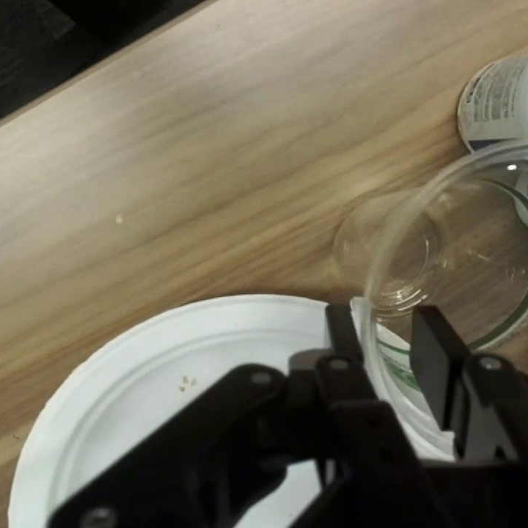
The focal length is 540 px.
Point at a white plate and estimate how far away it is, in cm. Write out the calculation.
Location: (143, 376)
Endpoints: (15, 473), (291, 297)
Span in the image = sqrt((291 - 15)^2 + (473 - 297)^2) = 327 px
Physical span ≈ 14.2 cm
Distance from the camera = focal length * physical span / span in the image = 540 * 14.2 / 327 = 23.4 cm
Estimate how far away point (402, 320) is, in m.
0.26
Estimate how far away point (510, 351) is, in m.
0.27
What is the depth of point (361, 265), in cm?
25.3
